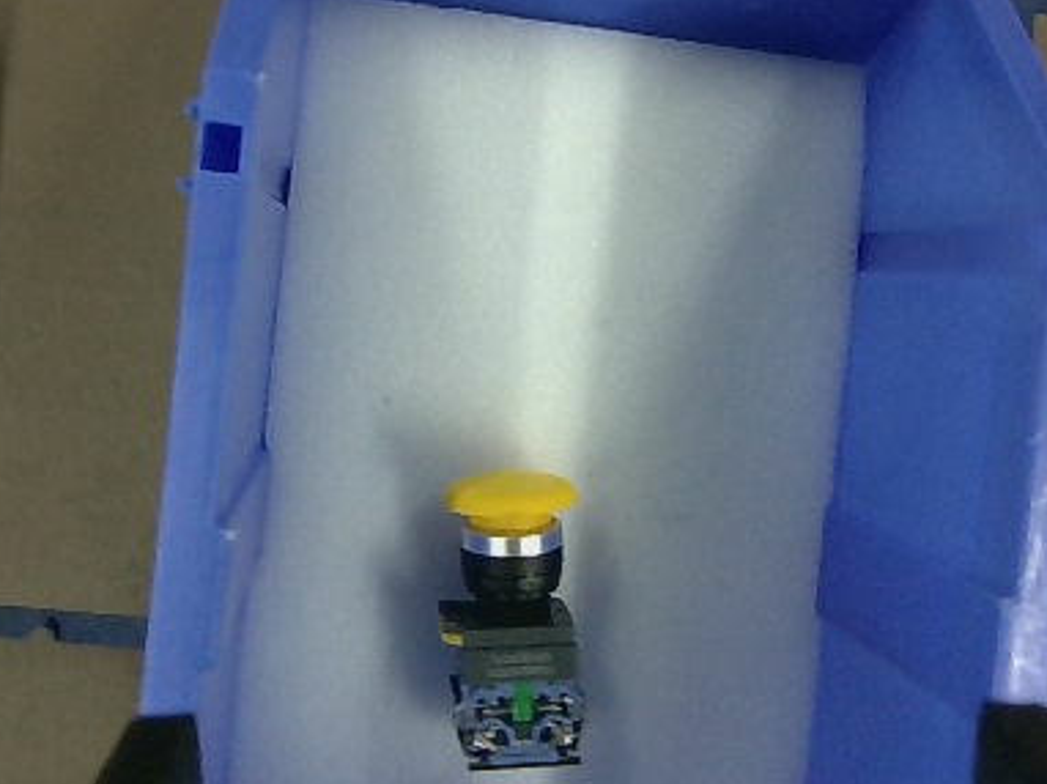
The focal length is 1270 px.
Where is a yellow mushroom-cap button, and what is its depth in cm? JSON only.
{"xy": [497, 500], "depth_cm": 36.0}
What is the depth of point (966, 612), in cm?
30.8
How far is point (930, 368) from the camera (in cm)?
34.1
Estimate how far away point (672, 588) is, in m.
0.387
